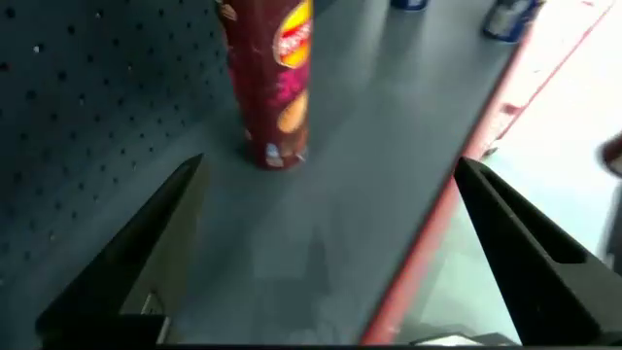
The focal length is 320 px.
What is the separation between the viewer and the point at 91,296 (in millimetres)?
67

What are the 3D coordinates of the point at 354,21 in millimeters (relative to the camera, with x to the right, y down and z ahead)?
(70, -262, 521)

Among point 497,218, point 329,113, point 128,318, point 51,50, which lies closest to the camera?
point 128,318

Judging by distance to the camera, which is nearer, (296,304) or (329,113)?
(296,304)

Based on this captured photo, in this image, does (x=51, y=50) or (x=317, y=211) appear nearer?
(x=51, y=50)

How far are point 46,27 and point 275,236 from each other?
249mm

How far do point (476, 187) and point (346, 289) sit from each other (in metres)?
0.213

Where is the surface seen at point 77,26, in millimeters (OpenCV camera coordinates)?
(-184, -121, 248)

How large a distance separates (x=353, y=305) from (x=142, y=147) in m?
0.281

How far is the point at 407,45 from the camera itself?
48.9 centimetres

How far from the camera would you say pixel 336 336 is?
0.899 ft

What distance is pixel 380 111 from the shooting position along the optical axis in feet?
1.357

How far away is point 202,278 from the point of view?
303 mm

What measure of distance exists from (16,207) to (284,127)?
0.243 m

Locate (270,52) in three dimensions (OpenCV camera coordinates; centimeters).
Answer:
(-2.9, -9.2, 22.7)

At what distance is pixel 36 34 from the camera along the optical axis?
229 mm

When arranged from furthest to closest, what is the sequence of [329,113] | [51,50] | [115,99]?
[329,113] → [115,99] → [51,50]

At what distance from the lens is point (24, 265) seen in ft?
1.001

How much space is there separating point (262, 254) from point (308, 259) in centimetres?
4.5

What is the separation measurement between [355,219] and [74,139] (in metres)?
0.278

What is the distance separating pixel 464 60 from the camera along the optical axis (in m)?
0.468

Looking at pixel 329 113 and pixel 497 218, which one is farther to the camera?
pixel 329 113

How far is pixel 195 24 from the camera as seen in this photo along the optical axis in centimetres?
34.2
